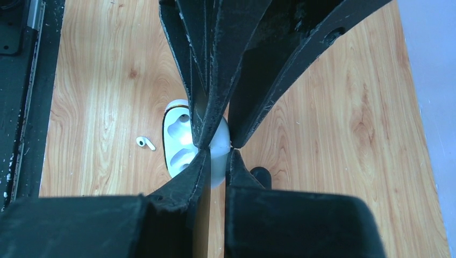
The estimated depth of the open charging case at pixel (180,141) from the camera is 144 millimeters.
The horizontal offset in the image from the tool tip to the open charging case at pixel (180,141) is 22 millimeters to the left.
